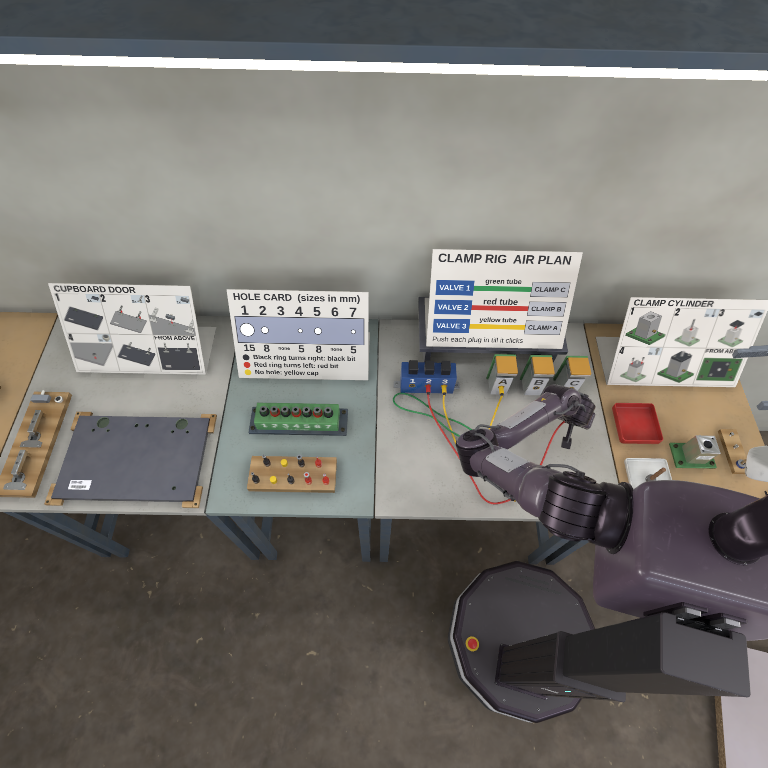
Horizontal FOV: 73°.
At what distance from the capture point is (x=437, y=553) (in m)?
2.25

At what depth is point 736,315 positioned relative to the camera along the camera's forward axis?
155.8cm

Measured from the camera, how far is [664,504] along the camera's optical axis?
0.83 meters

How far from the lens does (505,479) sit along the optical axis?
3.356 ft

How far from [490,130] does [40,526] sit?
1885 mm

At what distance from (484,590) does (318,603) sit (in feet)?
2.28

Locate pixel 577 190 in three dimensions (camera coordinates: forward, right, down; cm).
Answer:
(133.2, 50.0, -50.0)

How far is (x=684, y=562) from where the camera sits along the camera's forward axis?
2.572 ft

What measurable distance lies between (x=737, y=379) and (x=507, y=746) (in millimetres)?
1538

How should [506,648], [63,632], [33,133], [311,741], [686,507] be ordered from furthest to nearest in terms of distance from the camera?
1. [63,632]
2. [311,741]
3. [506,648]
4. [33,133]
5. [686,507]

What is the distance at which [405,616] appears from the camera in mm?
2122

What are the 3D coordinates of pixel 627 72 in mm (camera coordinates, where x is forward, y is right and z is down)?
(626, 296, -378)

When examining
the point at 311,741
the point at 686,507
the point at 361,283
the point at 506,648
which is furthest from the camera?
the point at 311,741

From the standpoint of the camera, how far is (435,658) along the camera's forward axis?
2047mm

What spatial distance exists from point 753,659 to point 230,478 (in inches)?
83.21

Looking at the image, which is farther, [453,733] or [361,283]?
[453,733]

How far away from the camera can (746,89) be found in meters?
1.10

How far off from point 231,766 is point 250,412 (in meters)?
1.32

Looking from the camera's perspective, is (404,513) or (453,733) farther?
(453,733)

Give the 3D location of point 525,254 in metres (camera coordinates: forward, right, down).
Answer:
(1.447, 0.397, -0.363)

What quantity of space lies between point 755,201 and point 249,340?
1.46 metres

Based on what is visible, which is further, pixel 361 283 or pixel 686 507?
pixel 361 283

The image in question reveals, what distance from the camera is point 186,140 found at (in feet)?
4.01
